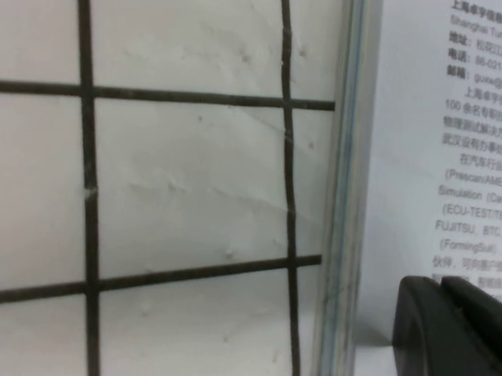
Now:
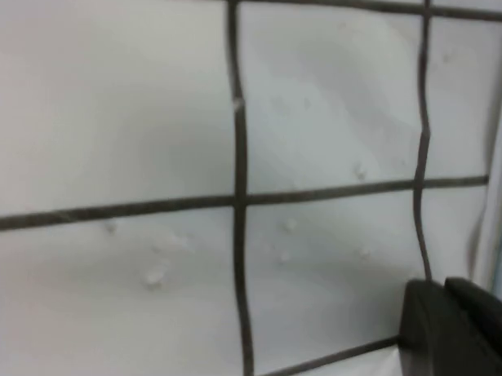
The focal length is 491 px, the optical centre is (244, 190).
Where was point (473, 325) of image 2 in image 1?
on the gripper
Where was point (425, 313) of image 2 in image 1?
on the gripper
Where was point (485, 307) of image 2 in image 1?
on the gripper
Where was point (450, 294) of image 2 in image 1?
on the gripper
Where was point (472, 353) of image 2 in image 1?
on the gripper
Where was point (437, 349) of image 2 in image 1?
on the gripper
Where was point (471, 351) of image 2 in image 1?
on the gripper
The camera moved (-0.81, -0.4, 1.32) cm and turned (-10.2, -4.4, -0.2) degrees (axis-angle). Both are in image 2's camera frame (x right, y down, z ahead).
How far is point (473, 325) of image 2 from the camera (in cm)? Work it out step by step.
Match in image 1: it moves with the camera, so can't triangulate
Estimated depth: about 8.9 cm
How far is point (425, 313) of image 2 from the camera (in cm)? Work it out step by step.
Match in image 1: it moves with the camera, so can't triangulate
Estimated depth: about 9.8 cm
